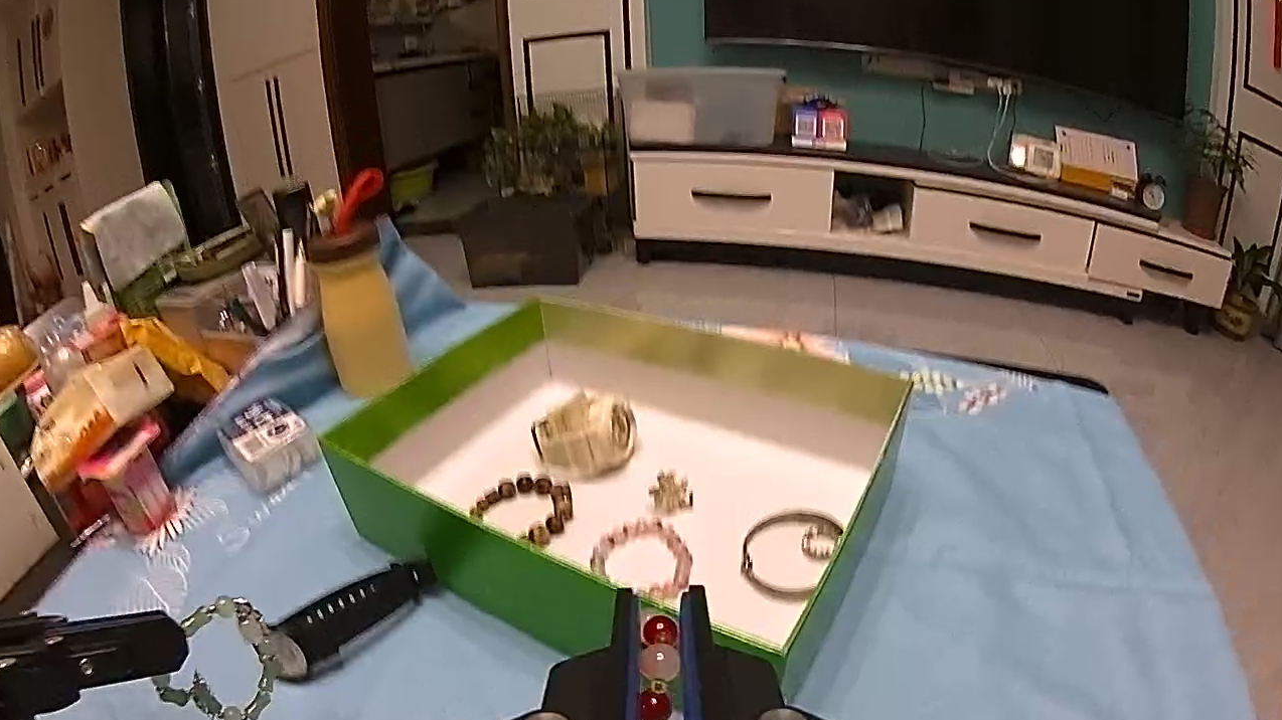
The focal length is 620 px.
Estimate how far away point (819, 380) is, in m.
0.36
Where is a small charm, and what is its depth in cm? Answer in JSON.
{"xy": [671, 491], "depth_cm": 35.9}
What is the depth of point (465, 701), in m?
0.26
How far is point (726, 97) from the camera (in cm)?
157.1
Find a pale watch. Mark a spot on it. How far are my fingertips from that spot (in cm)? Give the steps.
Where the fingertips would meet: at (669, 618), depth ≈ 12.9 cm
Pale watch: at (586, 430), depth ≈ 37.0 cm
Forward = object depth - fingertip depth = 37.0 - 12.9 = 24.1 cm
Right of the fingertips ≈ -4.8 cm
Down from the fingertips ≈ -4.7 cm
Distance = √(forward² + right² + down²) = √(24.1² + (-4.8)² + (-4.7)²) = 25.0 cm
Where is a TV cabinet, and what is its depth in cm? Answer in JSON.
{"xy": [926, 222], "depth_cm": 162.6}
